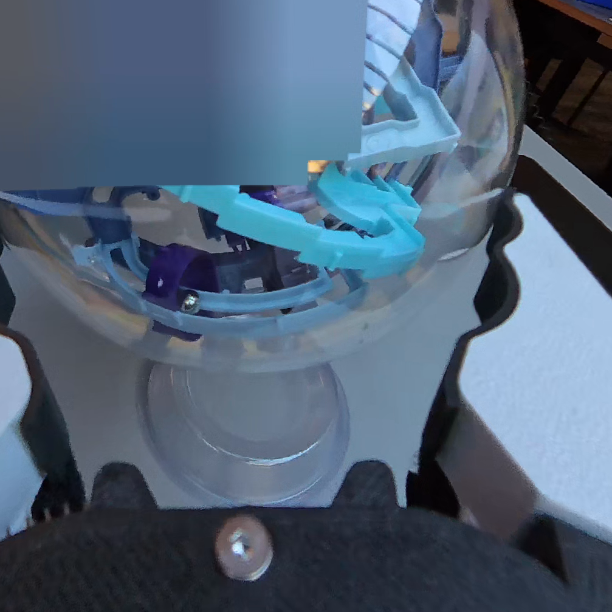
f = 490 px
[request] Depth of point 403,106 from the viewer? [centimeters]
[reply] 10.1 centimeters
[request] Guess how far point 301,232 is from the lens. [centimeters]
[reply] 9.9 centimeters
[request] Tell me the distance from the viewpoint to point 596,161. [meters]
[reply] 2.865 meters
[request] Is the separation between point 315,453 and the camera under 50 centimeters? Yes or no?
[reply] yes
